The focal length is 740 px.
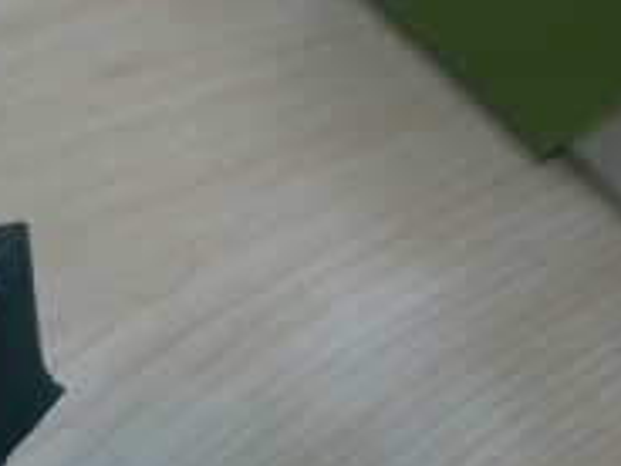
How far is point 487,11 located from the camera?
0.731ft

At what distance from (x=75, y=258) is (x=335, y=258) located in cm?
7.3

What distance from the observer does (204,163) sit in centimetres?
22.7

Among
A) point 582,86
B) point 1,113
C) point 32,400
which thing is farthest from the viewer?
point 1,113

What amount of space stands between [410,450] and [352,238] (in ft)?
0.209

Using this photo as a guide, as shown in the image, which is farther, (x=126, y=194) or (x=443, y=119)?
(x=443, y=119)

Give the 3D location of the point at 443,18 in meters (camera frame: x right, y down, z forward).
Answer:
(0.043, -0.070, 0.242)

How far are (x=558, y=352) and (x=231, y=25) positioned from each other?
16.2 centimetres

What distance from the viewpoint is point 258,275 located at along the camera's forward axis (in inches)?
7.98

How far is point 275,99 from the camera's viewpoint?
0.245m

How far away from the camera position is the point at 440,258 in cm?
20.9

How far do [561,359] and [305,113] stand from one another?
0.365ft

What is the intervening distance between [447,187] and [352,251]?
3.9 centimetres

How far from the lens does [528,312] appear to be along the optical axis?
0.199 metres

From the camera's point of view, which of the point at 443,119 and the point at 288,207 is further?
the point at 443,119

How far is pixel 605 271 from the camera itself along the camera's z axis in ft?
0.681

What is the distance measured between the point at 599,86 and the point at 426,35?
0.237ft

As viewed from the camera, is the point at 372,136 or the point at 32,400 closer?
the point at 32,400

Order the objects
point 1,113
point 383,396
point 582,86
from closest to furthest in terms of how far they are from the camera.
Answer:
point 383,396, point 582,86, point 1,113

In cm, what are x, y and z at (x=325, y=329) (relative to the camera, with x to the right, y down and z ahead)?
(0.4, 2.5, 19.3)

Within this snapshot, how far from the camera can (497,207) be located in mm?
221

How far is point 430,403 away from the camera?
0.594ft

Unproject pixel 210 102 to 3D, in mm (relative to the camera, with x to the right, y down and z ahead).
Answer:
(-33, -43, 243)
